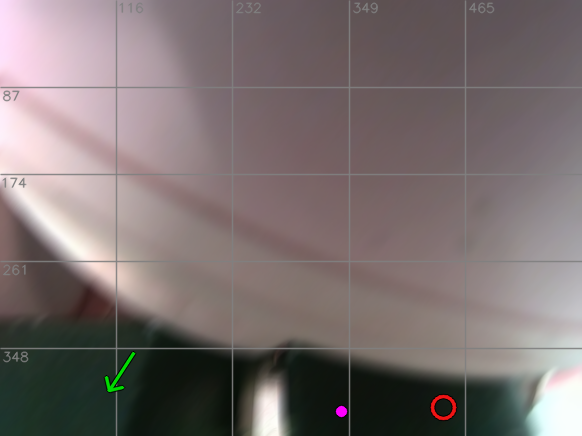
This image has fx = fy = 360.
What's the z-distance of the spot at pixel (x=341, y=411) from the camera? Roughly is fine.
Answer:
Around 31 millimeters.
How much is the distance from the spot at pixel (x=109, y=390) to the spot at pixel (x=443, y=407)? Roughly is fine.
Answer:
30 millimeters or so.
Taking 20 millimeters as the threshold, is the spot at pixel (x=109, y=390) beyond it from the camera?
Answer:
yes
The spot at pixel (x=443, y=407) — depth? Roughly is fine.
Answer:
It's 32 millimeters away.
